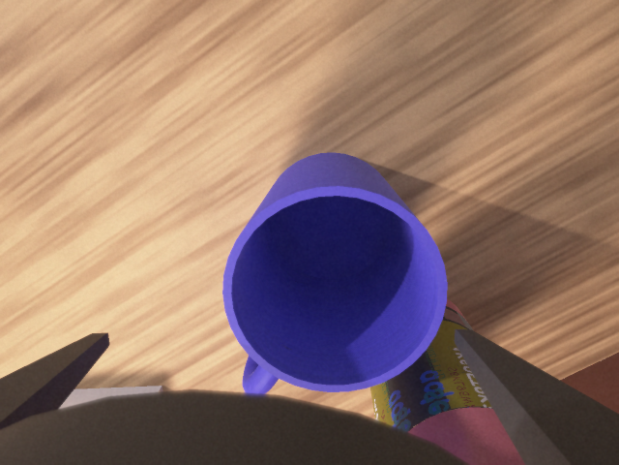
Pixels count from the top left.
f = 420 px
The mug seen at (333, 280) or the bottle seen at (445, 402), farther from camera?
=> mug
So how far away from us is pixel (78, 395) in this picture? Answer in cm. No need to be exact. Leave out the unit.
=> 27
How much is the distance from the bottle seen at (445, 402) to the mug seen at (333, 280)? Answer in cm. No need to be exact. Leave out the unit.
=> 10
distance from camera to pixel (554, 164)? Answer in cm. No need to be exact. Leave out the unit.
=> 22
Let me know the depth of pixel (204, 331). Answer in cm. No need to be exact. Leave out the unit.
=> 26
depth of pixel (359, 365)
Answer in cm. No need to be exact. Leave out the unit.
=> 16
